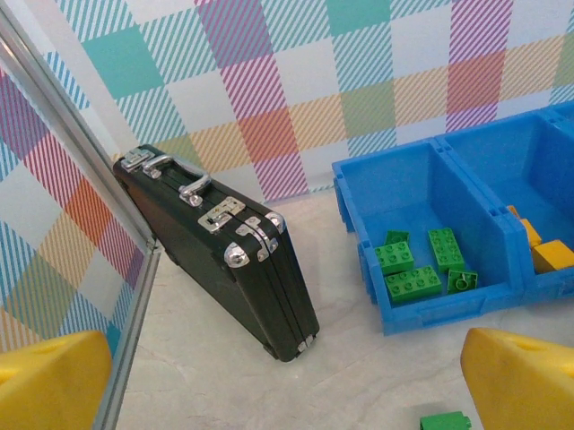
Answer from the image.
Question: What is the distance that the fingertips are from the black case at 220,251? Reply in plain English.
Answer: Distance from the claw tips to the black case at 220,251 is estimated at 21.5 centimeters.

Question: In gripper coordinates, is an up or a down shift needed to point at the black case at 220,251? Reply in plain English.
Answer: For pointing at the black case at 220,251, the required vertical shift in the end effector's frame is down.

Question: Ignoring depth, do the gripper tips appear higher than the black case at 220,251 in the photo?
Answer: No.

